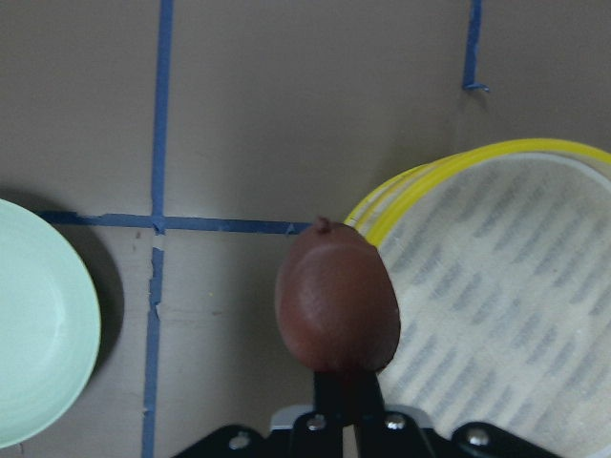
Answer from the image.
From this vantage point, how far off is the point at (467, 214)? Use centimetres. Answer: 28
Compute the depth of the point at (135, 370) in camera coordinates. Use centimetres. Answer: 37
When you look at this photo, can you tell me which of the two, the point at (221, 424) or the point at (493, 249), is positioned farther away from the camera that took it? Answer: point at (221, 424)
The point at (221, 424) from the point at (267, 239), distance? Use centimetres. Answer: 16
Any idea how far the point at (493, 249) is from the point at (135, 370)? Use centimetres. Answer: 30
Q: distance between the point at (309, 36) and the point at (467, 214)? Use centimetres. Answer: 19
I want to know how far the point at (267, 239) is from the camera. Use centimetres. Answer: 37
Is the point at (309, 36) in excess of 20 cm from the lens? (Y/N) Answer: Y
